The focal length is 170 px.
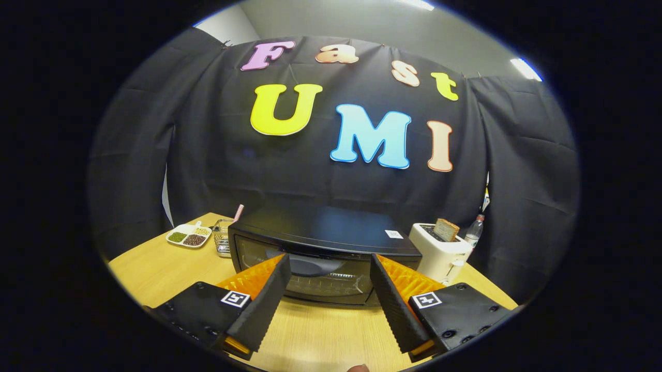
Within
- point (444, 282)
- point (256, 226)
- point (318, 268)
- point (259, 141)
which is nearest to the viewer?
point (318, 268)

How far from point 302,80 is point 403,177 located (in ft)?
2.437

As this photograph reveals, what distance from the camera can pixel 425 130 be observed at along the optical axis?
2.359 feet

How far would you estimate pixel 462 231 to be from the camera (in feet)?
2.400

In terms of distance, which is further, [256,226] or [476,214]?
[476,214]

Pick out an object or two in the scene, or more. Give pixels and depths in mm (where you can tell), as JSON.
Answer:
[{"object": "small wire basket", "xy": [222, 237]}, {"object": "glass door", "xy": [330, 284]}, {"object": "grey ceiling", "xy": [362, 26]}, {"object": "pale wooden tabletop", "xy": [155, 268]}, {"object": "white divided dish", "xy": [189, 235]}, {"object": "red-and-white checked stick", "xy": [239, 211], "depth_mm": 485}]

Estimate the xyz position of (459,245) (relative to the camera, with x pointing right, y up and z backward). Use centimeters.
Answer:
(28.6, -13.9, -29.7)

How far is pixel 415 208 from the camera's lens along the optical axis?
0.757 metres

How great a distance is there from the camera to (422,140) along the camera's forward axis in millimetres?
723

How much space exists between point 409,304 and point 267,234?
220mm

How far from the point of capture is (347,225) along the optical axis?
0.327 metres

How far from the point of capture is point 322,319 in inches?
9.12

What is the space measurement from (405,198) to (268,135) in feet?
2.330

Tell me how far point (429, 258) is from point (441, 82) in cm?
118.0

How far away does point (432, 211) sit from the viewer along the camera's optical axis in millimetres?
766

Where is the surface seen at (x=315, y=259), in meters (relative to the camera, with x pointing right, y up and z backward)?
(-0.029, -0.111, -0.226)

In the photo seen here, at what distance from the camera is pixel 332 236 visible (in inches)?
10.52
